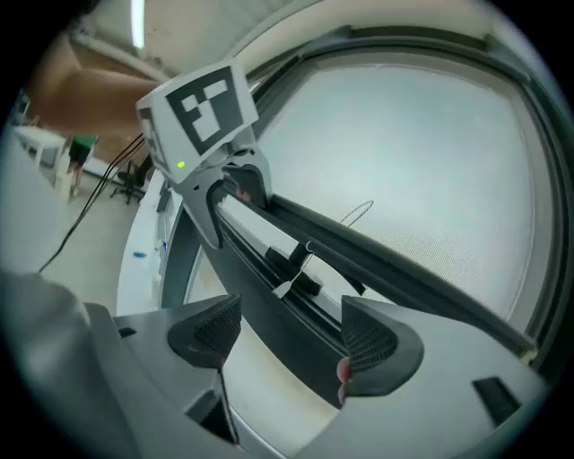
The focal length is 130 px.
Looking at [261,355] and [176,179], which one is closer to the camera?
[176,179]

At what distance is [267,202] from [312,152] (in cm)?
18.9

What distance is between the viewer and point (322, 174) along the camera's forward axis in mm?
270

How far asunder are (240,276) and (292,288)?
97 mm

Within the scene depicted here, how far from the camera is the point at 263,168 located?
17.4 cm

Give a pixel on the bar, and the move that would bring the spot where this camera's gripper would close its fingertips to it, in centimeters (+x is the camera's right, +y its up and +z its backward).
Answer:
(385, 261), offset (10.4, 2.2, -1.1)

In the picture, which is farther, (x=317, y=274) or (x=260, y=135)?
(x=260, y=135)

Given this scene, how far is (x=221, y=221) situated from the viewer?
319 millimetres

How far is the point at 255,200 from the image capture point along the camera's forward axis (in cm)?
21.7

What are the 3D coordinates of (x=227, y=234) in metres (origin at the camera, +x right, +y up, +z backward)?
(-0.138, -0.008, -0.285)

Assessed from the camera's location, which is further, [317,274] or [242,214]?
[242,214]

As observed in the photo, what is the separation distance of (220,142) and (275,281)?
18.4cm

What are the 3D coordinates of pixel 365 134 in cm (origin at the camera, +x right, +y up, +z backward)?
(16.4, 20.9, -23.2)

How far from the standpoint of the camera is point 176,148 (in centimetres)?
6.5

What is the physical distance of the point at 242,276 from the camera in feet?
0.71

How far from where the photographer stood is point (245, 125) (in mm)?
93

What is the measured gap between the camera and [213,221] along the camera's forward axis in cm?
14.9

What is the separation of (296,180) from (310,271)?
0.670 feet
